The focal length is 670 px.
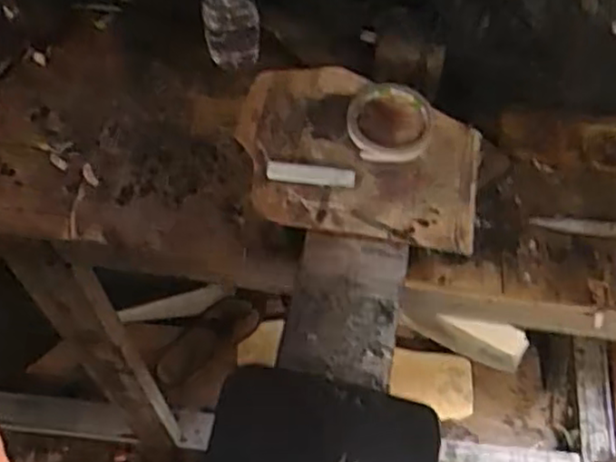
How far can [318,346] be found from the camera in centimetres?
56.1

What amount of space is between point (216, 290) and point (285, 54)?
2.504 ft

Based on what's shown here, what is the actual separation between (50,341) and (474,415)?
2.745 ft

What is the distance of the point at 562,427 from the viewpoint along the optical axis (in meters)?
1.36

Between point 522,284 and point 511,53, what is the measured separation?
0.37 meters

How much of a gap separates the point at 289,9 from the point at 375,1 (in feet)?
0.33

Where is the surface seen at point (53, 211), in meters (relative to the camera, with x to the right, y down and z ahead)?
(-0.247, -0.020, 0.685)

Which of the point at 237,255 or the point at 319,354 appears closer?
the point at 319,354

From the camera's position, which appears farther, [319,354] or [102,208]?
[102,208]

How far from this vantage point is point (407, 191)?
24.97 inches

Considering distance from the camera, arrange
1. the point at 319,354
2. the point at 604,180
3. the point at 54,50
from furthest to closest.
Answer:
the point at 54,50, the point at 604,180, the point at 319,354

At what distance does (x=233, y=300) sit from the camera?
1.50m

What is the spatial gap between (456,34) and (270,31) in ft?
0.80

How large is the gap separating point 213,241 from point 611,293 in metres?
0.39

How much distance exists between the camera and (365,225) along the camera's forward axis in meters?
0.61

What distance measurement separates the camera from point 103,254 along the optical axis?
0.71m

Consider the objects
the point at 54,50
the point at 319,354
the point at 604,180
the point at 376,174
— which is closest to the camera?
the point at 319,354

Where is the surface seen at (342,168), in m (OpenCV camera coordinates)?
(0.034, -0.060, 0.642)

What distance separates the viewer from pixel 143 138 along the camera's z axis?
74.6 centimetres

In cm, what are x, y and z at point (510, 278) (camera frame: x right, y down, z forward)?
(20.1, 4.7, 65.5)

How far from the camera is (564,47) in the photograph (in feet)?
2.86

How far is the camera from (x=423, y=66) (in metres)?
0.75

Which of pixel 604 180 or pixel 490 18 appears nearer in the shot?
pixel 604 180
